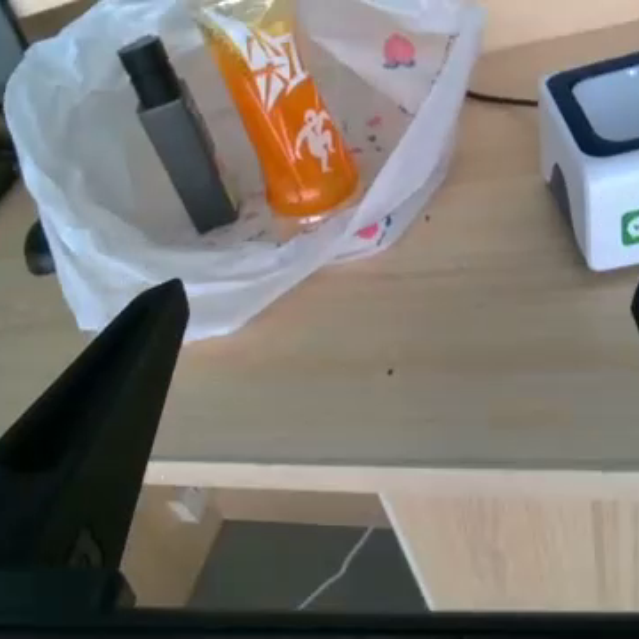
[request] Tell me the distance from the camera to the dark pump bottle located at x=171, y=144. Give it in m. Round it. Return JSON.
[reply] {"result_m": 0.42}
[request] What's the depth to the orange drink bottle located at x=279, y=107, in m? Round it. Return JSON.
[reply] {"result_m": 0.35}
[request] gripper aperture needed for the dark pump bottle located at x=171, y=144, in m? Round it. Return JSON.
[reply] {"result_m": 0.04}
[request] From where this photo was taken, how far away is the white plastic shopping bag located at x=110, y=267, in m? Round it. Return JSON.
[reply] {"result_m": 0.36}
